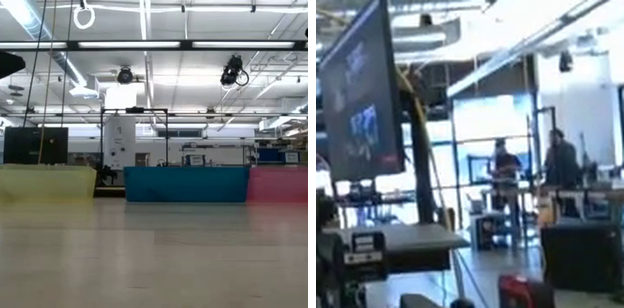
- Could you work out the distance between the point at (621, 120) and the point at (466, 48)? (in meters)
- 1.54 metres
- The point at (443, 118) vs the point at (417, 266): is the first one nearer the camera?
- Nope
- distance camera the point at (480, 171)
(in meters)
- 5.56 metres
- Kindly provide the distance between the point at (443, 118) and the point at (505, 20). (in meters)
- 0.99 metres
- So how far is the point at (464, 187) from the point at (480, 171)? (in meters)
- 0.22 metres
